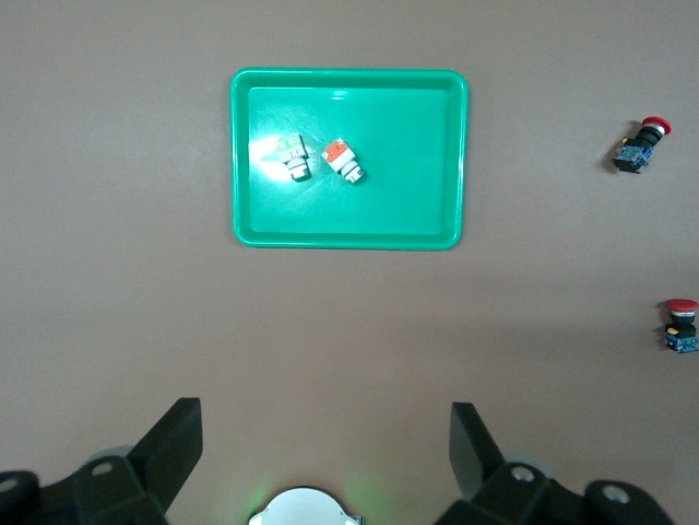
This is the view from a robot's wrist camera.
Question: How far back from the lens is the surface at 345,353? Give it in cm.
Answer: I'd estimate 67.7 cm.

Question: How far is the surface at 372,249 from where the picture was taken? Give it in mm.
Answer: Roughly 650 mm from the viewpoint.

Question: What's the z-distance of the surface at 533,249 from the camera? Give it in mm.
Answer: The surface at 533,249 sits about 650 mm away.

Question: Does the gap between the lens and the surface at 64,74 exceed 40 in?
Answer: No

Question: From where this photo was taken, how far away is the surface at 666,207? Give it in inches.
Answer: Somewhere near 25.2 in.

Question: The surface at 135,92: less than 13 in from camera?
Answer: No

